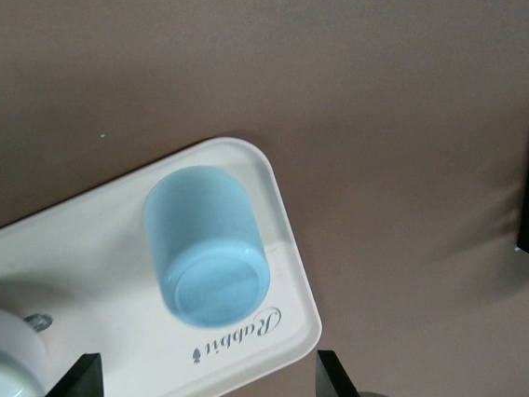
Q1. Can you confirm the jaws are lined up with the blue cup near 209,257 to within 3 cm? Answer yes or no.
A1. No

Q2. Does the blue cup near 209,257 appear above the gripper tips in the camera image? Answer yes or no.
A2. Yes

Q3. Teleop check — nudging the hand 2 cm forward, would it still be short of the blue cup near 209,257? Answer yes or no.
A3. No

